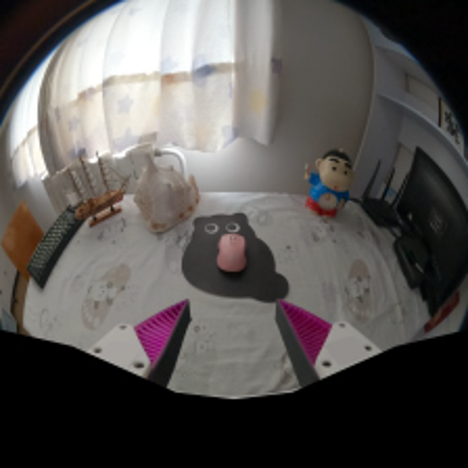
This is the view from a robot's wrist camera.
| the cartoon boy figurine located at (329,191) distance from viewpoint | 0.496 metres |
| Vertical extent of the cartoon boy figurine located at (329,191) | 0.212 metres |
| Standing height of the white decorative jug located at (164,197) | 0.145 metres |
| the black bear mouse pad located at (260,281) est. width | 0.216 metres |
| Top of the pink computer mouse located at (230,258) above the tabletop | 0.035 metres |
